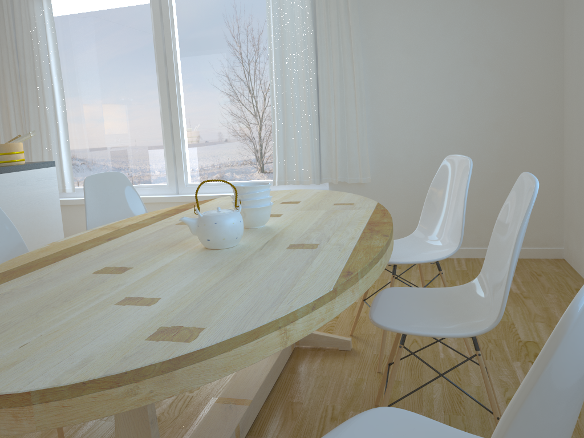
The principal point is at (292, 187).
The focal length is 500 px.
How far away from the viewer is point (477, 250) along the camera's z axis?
3.81 metres

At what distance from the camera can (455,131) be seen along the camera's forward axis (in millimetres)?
3741

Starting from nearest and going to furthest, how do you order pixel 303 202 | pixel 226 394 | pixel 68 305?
pixel 68 305, pixel 226 394, pixel 303 202

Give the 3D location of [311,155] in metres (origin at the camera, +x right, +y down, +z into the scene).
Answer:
(0.15, -0.24, 3.89)

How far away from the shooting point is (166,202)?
14.3ft

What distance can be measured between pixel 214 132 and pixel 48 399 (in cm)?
367

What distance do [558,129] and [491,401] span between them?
2674 millimetres

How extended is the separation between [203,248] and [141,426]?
53 centimetres

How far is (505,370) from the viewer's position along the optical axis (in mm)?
2139

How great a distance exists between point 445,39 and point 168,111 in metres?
2.33

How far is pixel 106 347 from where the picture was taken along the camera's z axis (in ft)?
2.88

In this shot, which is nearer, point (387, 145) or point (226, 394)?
point (226, 394)

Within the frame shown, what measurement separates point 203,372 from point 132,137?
3.95m

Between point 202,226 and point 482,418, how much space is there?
123cm

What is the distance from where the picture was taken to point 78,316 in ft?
3.39

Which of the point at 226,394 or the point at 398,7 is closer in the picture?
the point at 226,394

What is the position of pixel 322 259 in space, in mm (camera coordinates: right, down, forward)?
(81, 194, 1348)

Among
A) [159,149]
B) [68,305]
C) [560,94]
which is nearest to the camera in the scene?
[68,305]

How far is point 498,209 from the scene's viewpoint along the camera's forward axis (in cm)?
374

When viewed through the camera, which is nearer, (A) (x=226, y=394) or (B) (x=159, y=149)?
(A) (x=226, y=394)

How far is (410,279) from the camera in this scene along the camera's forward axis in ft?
11.2

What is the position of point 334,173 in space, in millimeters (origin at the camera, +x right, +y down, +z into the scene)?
(329, -109, 3905)

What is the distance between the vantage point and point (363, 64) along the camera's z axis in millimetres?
3843
